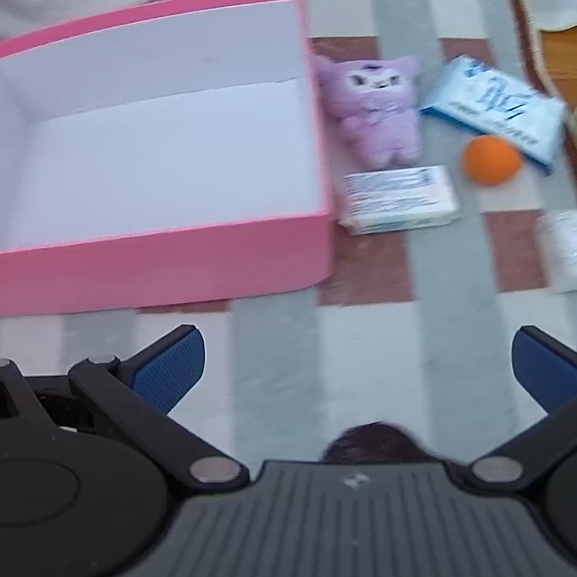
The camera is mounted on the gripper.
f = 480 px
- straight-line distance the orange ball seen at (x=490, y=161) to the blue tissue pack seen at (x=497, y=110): 0.064 meters.
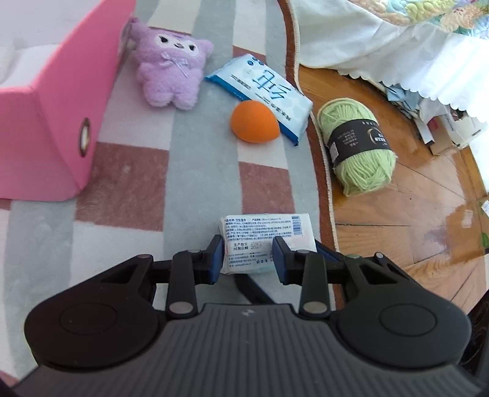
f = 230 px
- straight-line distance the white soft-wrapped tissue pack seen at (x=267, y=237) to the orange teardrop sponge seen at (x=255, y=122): 0.104 meters.
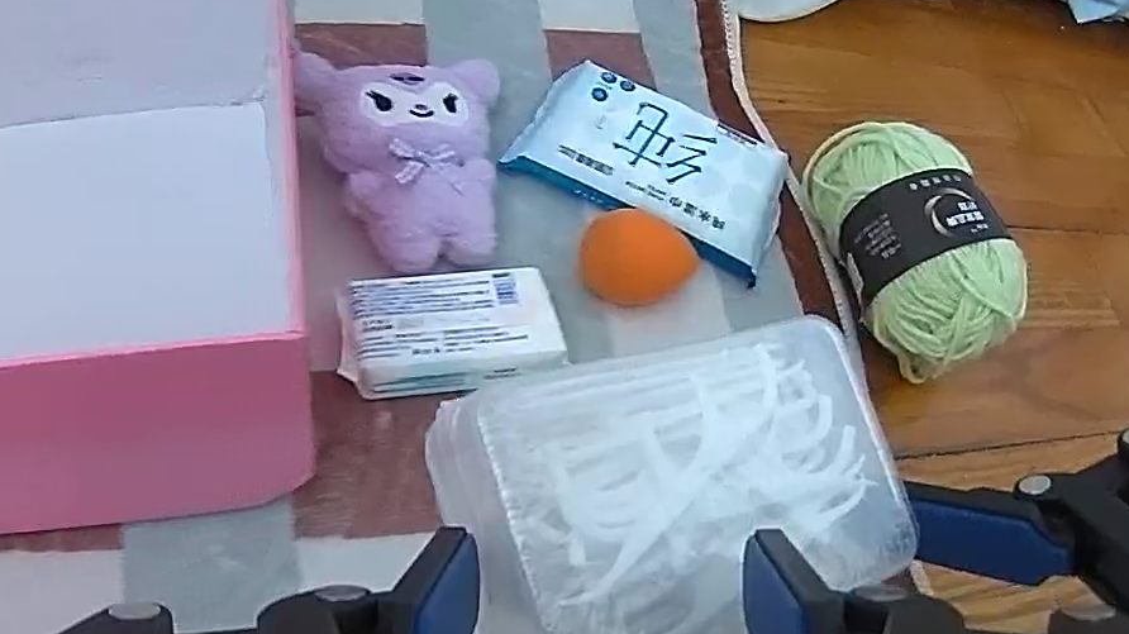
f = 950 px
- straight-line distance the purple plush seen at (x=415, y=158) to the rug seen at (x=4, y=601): 0.233 meters.
